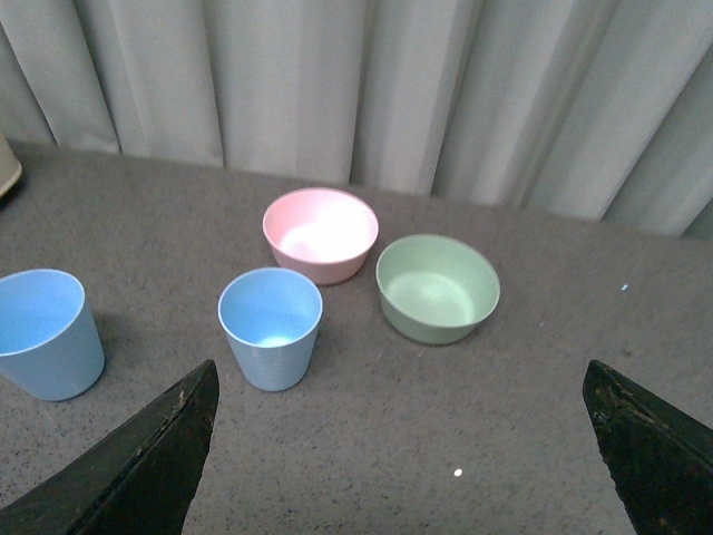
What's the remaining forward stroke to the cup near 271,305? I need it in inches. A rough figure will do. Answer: 9 inches
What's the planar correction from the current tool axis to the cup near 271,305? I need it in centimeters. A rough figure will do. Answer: left by 8 centimeters / down by 14 centimeters
